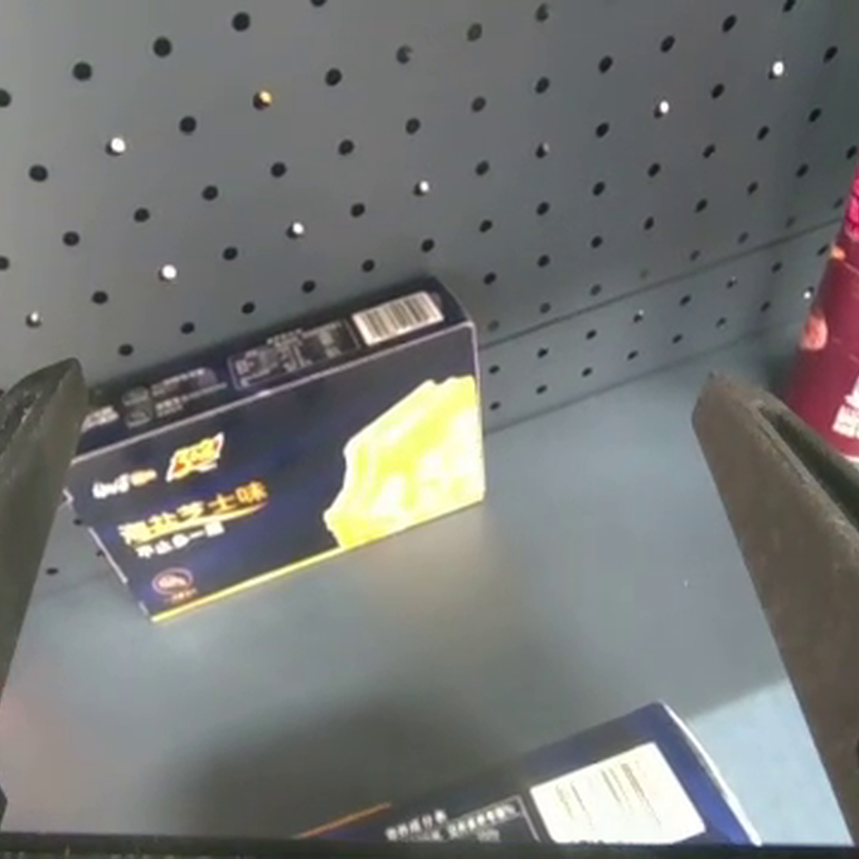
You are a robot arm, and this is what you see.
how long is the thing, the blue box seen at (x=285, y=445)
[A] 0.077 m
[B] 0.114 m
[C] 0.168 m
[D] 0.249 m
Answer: [C] 0.168 m
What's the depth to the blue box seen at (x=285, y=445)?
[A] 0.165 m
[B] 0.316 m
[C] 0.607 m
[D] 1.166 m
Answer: [B] 0.316 m
